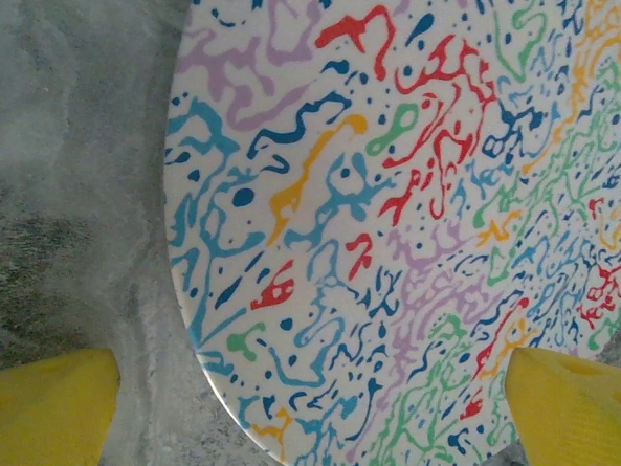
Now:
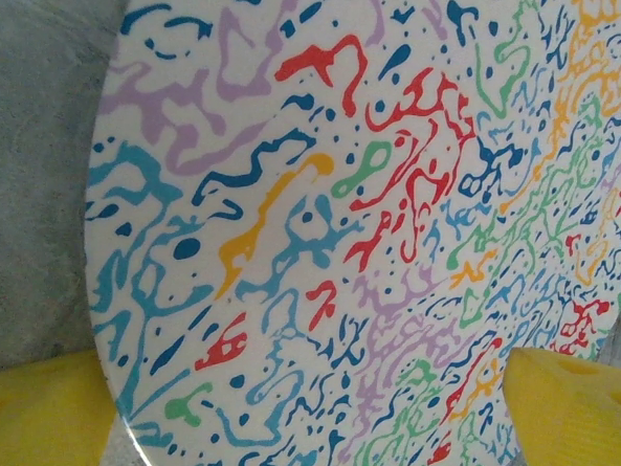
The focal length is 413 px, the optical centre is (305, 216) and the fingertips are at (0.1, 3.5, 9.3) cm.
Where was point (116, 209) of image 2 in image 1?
[188, 157]
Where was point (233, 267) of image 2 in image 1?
[281, 217]
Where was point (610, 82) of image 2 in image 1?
out of view
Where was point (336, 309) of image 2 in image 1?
[372, 261]
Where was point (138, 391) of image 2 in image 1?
[205, 322]
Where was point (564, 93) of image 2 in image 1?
[582, 58]
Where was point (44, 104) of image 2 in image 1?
[124, 71]
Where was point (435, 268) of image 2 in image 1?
[462, 226]
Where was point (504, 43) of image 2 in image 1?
[521, 10]
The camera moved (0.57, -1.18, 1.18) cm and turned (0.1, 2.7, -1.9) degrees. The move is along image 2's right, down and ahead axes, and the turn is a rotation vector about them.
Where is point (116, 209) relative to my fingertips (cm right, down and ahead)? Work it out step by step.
Same point in image 1: (188, 157)
Lens distortion: small
Without the rotation = (188, 157) rotated by (-0.1, -2.7, 1.9) degrees = (169, 153)
Parallax in y = 153 - 209 = -56 px
Pixels from centre = 153 - 216 = -63 px
Depth = (focal length × move down - pixels from centre × move ahead) / parallax = (413 × (-1.18) - (-63) × 1.18) / (-56) = (-487.34 - (-74.34)) / (-56) = -413 / (-56) = 7.4 cm
Right of the camera = (x - centre x) × depth / focal length = (116 - 305) × 7.4 / 413 = -3.4 cm
Down from the camera = (y - centre y) × depth / focal length = (209 - 216) × 7.4 / 413 = -0.1 cm
Offset = (right, down, depth) - fingertips = (-3.4, -0.1, 7.4) - (0.1, 3.5, 9.3) = (-3.5, -3.6, -1.9) cm
Between the fingers? no
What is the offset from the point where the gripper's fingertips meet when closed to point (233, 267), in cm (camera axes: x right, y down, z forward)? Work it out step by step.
Same point in image 1: (281, 217)
Lens distortion: small
Without the rotation = (281, 217) rotated by (-0.1, -2.7, 1.9) degrees = (261, 217)
Parallax in y = 217 - 267 = -50 px
Pixels from centre = 217 - 216 = 1 px
Depth = (focal length × move down - pixels from centre × move ahead) / parallax = (413 × (-1.18) - 1 × 1.18) / (-50) = (-487.34 - 1.18) / (-50) = -488.52 / (-50) = 9.8 cm
Right of the camera = (x - centre x) × depth / focal length = (233 - 305) × 9.8 / 413 = -1.7 cm
Down from the camera = (y - centre y) × depth / focal length = (267 - 216) × 9.8 / 413 = 1.2 cm
Offset = (right, down, depth) - fingertips = (-1.7, 1.2, 9.8) - (0.1, 3.5, 9.3) = (-1.8, -2.3, 0.5) cm
Between the fingers? no
